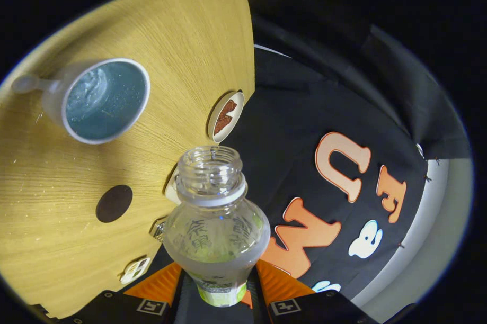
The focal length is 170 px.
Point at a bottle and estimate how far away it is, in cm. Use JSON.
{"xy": [217, 237], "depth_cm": 8.3}
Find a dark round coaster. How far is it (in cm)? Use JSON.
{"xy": [114, 204], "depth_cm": 33.1}
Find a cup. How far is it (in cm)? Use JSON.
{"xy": [103, 100], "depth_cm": 12.7}
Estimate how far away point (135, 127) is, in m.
0.261
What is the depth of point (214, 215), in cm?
8.4
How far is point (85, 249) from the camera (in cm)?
28.7
